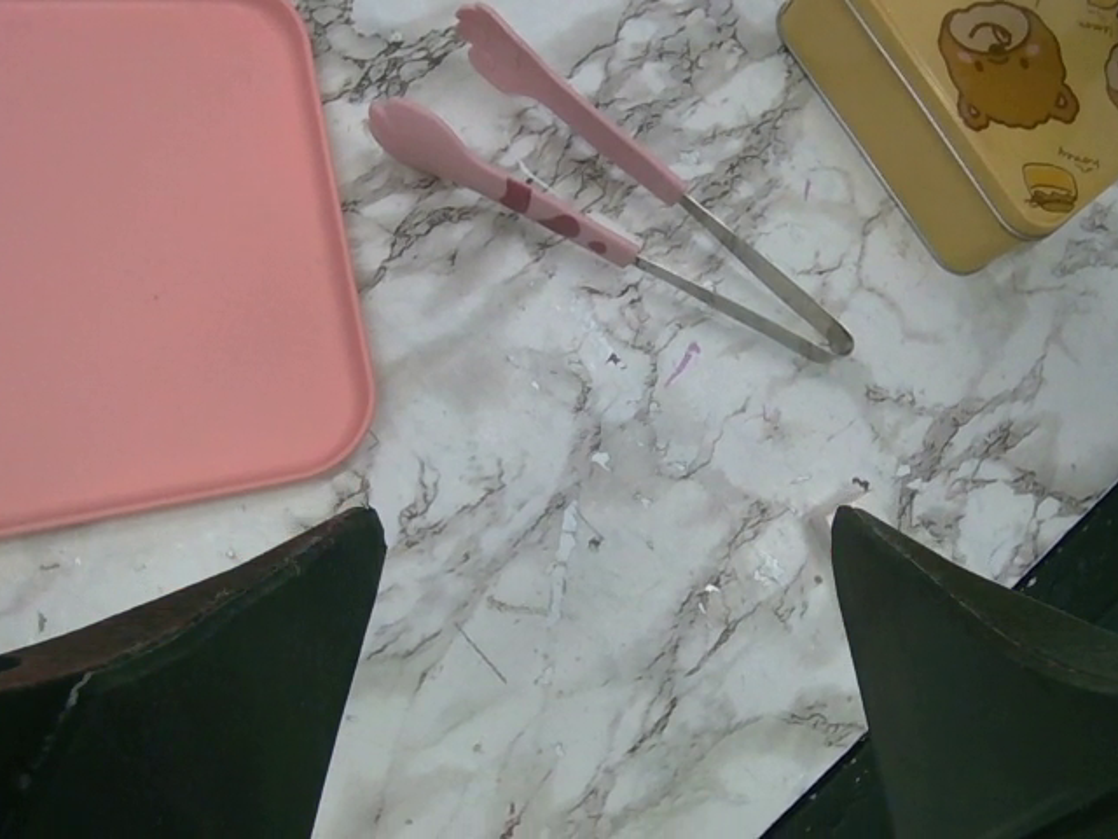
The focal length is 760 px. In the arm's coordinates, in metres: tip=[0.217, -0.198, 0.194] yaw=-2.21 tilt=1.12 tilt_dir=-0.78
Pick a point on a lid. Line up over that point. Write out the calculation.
Lid: at (1052, 88)
Spot straight below the gripper: (504, 569)
Error right in the picture: about 0.260 m
Error up in the picture: about 0.238 m
Picture right, in the arm's axes = (cos(yaw), sin(yaw)) = (cos(-2.21), sin(-2.21)) = (-0.597, -0.803)
Picture up, in the arm's axes = (-sin(yaw), cos(yaw)) = (0.803, -0.597)
Move = error right * picture right + error up * picture up = 0.260 * (-0.597, -0.803) + 0.238 * (0.803, -0.597) = (0.036, -0.351) m
Target = tip + move = (0.217, -0.198) + (0.036, -0.351) = (0.253, -0.549) m
Length of the move = sqrt(0.036^2 + (-0.351)^2) = 0.353 m
Lined up before moving (within 0.02 m)? 0.353 >= 0.02, so no
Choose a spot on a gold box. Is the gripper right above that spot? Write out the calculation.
Gold box: at (1001, 100)
Spot straight below the gripper: (504, 569)
Error right in the picture: about 0.227 m
Error up in the picture: about 0.225 m
Picture right, in the arm's axes = (cos(yaw), sin(yaw)) = (cos(-2.21), sin(-2.21)) = (-0.597, -0.803)
Picture up, in the arm's axes = (-sin(yaw), cos(yaw)) = (0.803, -0.597)
Move = error right * picture right + error up * picture up = 0.227 * (-0.597, -0.803) + 0.225 * (0.803, -0.597) = (0.045, -0.317) m
Target = tip + move = (0.217, -0.198) + (0.045, -0.317) = (0.262, -0.515) m
Length of the move = sqrt(0.045^2 + (-0.317)^2) = 0.320 m
Lined up (within 0.02 m)? 0.320 >= 0.02, so no
